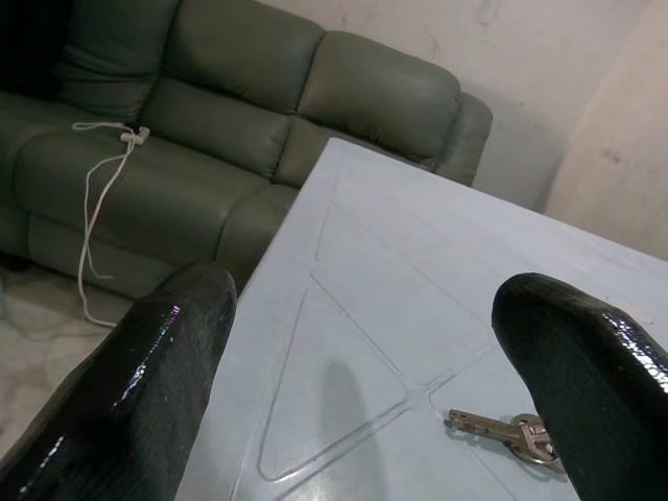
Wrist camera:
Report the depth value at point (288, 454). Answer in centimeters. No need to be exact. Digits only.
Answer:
16
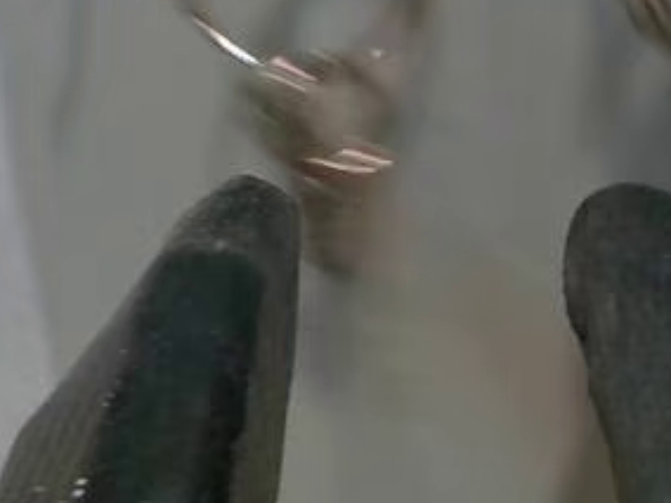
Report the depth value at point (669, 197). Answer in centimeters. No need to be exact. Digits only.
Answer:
10
